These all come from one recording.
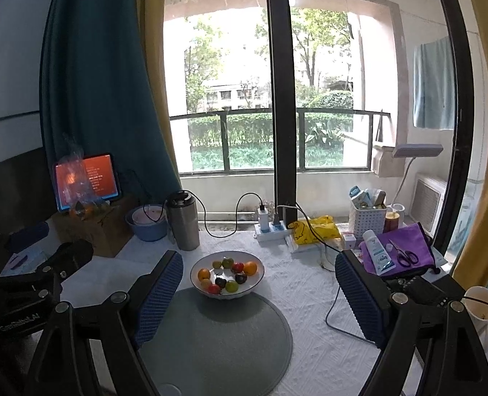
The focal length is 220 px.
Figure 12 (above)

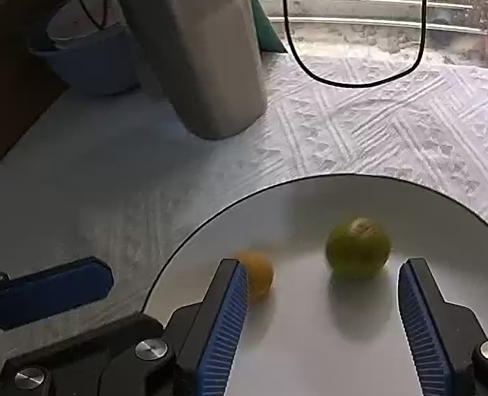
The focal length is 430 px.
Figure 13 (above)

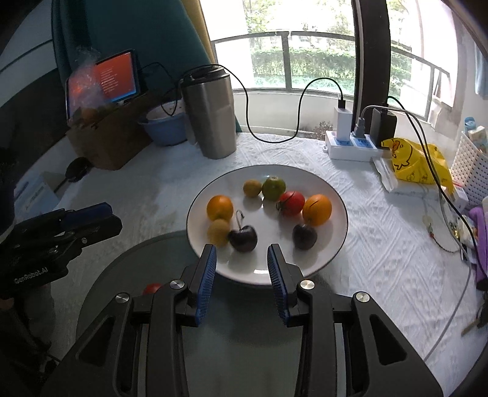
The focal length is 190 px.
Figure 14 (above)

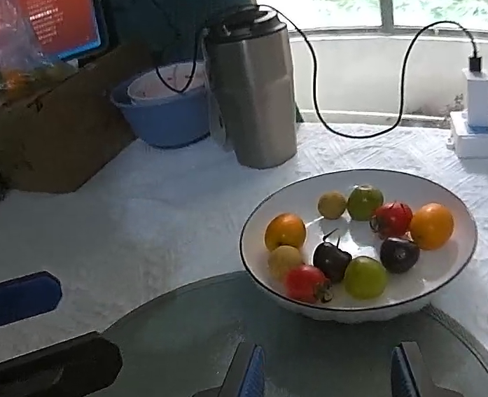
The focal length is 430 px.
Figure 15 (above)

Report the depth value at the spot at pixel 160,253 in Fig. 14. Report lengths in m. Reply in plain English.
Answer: 0.21 metres.
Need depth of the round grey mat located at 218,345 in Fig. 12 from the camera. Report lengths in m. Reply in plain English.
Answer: I'd say 0.35 metres.
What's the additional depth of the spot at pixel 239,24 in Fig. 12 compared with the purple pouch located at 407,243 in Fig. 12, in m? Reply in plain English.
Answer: Just about 1.12 metres.
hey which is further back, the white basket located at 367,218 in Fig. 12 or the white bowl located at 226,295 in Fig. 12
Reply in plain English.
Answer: The white basket is the farther one.
